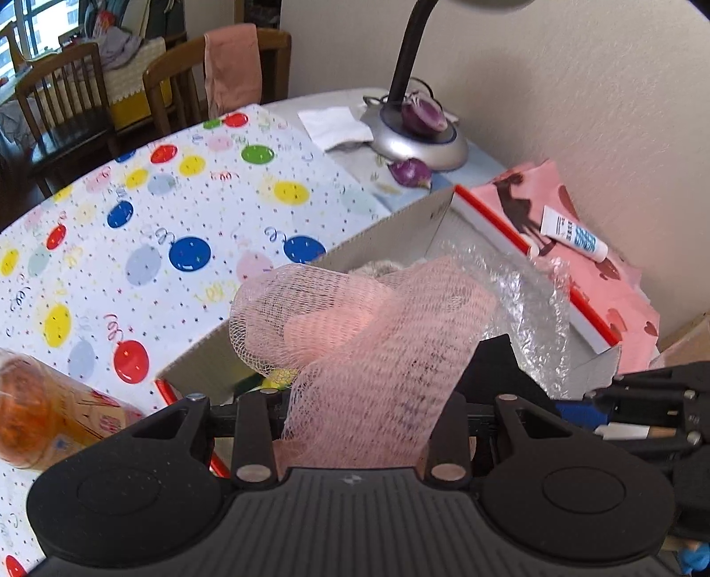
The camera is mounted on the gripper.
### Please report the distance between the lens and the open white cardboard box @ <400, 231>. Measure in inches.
It's 11 in away.

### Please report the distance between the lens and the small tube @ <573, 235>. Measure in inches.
It's 16 in away.

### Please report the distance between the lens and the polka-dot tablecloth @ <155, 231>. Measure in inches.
It's 13 in away.

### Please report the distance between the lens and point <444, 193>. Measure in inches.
It's 11 in away.

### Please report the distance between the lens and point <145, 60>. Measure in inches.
It's 44 in away.

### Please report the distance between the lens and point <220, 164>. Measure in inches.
It's 16 in away.

